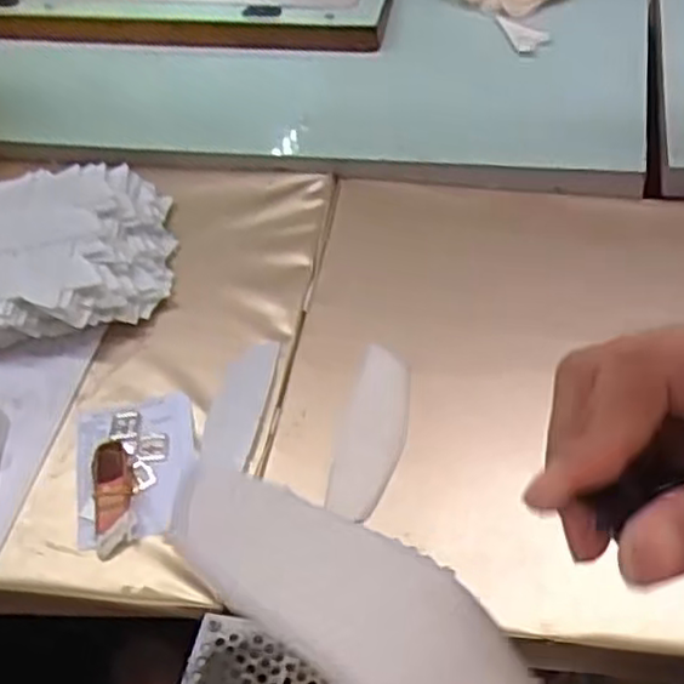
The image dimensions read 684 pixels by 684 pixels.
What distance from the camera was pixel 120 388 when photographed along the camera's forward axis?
0.82 metres

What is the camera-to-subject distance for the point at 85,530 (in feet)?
2.39

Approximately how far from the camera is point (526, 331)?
2.688ft

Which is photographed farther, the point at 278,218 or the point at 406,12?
the point at 406,12

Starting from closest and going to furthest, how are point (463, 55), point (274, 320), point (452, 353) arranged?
point (452, 353) < point (274, 320) < point (463, 55)

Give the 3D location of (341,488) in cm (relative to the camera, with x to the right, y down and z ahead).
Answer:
(0.1, 13.0, 70.8)

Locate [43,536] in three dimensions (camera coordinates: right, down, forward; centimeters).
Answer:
(-25.5, 17.4, 73.4)

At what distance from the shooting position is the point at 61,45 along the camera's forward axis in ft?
3.86

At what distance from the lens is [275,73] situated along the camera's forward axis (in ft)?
3.68

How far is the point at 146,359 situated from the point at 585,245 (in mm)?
468

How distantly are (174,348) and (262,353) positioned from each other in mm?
85

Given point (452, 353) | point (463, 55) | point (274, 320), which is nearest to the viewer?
point (452, 353)

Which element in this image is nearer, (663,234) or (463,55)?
(663,234)

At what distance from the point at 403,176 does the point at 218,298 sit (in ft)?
0.80

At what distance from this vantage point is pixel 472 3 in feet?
3.63

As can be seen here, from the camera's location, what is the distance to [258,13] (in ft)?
3.66

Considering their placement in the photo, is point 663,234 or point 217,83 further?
point 217,83

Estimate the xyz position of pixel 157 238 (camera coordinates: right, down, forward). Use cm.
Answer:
(-18.3, -9.6, 92.5)

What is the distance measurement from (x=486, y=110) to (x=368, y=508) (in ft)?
1.93

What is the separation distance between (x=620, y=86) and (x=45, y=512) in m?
0.85

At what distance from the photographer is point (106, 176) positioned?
938 millimetres

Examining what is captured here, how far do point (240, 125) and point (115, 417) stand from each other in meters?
0.54

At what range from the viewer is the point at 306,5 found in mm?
1111
